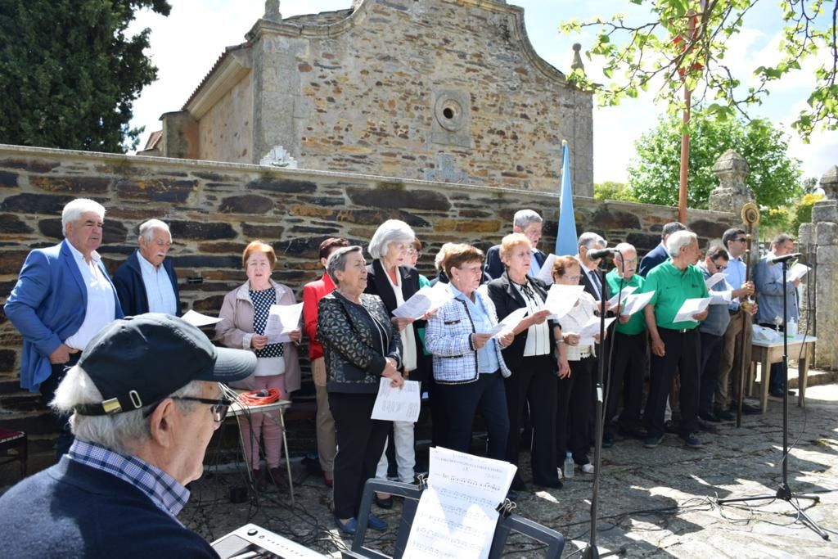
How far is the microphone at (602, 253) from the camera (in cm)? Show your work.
Opposite edges: (587, 256), (620, 252)
True size parallel to the image plane ≈ 18.7 cm
Size in the image = √((620 − 587)² + (256 − 252)²) = 33 px
Focal length ≈ 660 px
Distance = focal length × true size ÷ size in the image = 660 × 18.7 ÷ 33 = 374.0 cm
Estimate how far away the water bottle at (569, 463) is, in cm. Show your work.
Opposite edges: (568, 452), (568, 479)
True size parallel to the image plane ≈ 21.9 cm
Size in the image = 479 − 452 = 27 px
Distance = focal length × true size ÷ size in the image = 660 × 21.9 ÷ 27 = 535.3 cm
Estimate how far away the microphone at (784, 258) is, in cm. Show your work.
Opposite edges: (770, 260), (802, 256)
True size parallel to the image plane ≈ 24.6 cm
Size in the image = √((802 − 770)² + (260 − 256)²) = 32 px
Distance = focal length × true size ÷ size in the image = 660 × 24.6 ÷ 32 = 507.4 cm
